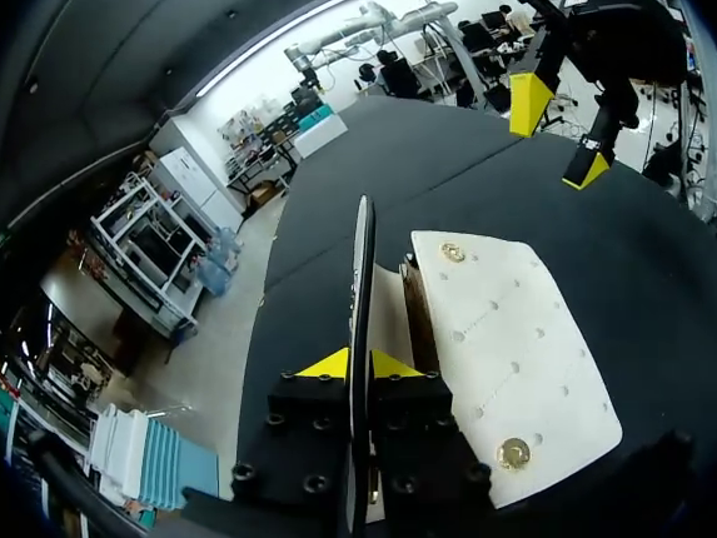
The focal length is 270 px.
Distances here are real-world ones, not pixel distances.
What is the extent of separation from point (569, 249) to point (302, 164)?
52.29 inches

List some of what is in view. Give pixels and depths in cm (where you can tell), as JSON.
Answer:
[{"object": "bag", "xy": [509, 337]}, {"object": "table", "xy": [459, 173], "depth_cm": 45.5}]

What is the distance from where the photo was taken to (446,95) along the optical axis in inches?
149.48

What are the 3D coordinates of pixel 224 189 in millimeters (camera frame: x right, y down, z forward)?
(-2564, -1496, 4441)

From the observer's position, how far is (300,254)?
578 millimetres

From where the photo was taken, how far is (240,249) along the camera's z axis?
3661 millimetres

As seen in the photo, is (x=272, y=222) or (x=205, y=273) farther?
(x=272, y=222)

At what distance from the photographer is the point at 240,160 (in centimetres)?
464.6

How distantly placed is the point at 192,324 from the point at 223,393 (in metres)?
1.577

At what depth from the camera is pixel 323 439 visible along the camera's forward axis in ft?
0.214

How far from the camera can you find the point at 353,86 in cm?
418.3

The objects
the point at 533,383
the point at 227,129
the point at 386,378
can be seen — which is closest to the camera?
the point at 386,378

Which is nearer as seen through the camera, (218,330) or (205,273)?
(218,330)

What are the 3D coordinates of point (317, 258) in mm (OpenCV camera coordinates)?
(-83, -21, 528)

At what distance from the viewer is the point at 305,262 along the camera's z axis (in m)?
0.544

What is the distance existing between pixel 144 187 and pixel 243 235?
6.277 ft

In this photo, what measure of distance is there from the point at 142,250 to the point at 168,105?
127.95 inches

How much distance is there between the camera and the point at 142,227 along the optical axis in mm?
2684
